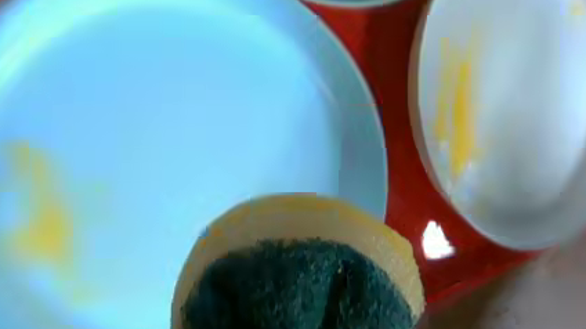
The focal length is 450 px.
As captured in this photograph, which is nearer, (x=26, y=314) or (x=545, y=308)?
(x=26, y=314)

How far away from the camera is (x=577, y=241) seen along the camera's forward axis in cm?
31.4

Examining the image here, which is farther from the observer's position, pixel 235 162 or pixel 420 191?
pixel 420 191

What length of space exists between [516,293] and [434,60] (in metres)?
0.165

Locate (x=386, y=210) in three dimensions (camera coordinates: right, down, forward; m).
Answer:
(0.051, 0.026, 0.246)

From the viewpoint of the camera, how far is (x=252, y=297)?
0.259 ft

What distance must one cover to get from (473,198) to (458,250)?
0.033m

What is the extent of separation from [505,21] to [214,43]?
0.592 ft

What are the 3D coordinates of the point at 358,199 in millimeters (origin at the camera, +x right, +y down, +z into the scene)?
(34, 18, 231)

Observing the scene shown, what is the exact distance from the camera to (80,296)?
188 millimetres

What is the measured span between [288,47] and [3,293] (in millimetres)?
158

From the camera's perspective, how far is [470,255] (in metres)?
0.272

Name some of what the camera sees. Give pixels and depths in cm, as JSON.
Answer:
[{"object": "sponge", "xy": [297, 293], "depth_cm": 7.9}]

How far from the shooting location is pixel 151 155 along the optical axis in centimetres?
19.8

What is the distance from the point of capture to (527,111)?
0.938ft

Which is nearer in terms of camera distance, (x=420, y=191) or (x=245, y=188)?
(x=245, y=188)

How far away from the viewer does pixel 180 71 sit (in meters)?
0.201

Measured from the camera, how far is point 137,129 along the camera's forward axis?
195mm
